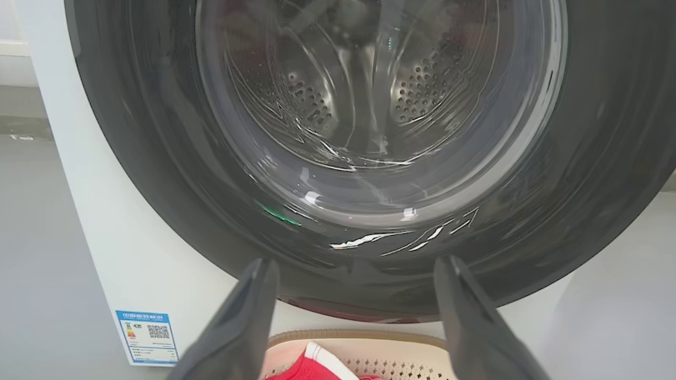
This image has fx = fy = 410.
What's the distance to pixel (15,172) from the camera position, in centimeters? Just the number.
104.0
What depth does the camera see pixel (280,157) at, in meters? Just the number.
0.441
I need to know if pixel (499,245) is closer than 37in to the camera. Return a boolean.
True
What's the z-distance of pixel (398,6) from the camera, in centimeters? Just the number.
37.1
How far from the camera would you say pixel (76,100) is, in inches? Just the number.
15.5
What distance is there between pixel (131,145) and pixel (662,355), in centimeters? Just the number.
90.5
